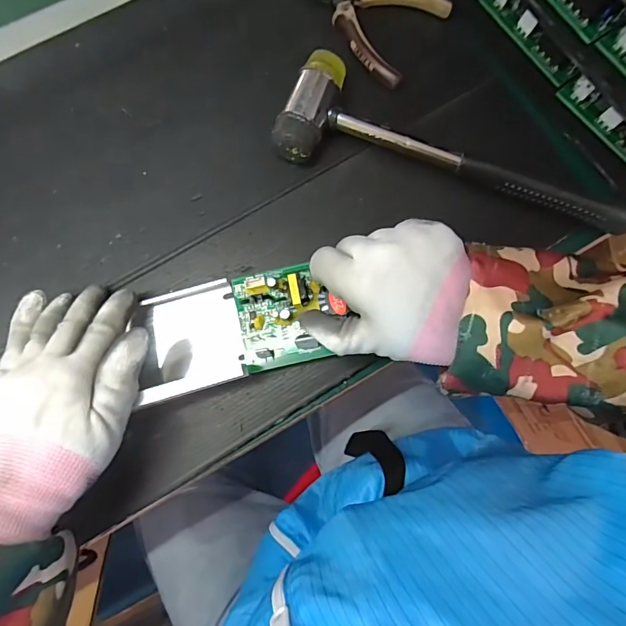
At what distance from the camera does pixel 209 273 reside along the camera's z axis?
35.8 centimetres

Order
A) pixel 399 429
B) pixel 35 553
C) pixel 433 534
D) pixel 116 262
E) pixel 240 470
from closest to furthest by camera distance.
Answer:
1. pixel 433 534
2. pixel 35 553
3. pixel 116 262
4. pixel 399 429
5. pixel 240 470

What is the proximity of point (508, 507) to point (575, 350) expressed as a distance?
0.300 feet

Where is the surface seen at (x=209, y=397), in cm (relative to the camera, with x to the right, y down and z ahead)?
(-7.9, 6.3, 34.5)

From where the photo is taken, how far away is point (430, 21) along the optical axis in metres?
0.381

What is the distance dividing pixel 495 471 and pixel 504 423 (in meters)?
0.783

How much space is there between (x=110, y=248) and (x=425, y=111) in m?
0.291

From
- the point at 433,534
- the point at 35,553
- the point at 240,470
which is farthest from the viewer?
the point at 240,470

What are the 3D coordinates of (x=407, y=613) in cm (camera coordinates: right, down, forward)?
(3.9, 12.1, 18.7)

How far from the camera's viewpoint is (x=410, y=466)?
401 millimetres

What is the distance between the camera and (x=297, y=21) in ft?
1.255

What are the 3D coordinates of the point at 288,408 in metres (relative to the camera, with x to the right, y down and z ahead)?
(-0.018, 0.071, 0.342)

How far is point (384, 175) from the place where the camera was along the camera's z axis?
36.9 centimetres

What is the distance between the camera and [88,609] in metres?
0.478

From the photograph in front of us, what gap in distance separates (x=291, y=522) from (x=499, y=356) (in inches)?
11.13

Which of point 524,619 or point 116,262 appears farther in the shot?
point 116,262

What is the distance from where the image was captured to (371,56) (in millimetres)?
374

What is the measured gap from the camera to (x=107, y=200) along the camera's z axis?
36.8cm

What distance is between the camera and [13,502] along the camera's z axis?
0.797 ft

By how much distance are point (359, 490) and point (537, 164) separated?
326 millimetres

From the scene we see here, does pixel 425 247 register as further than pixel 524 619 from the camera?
Yes

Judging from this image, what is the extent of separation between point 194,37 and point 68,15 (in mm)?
121

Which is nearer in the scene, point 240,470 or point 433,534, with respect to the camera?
point 433,534
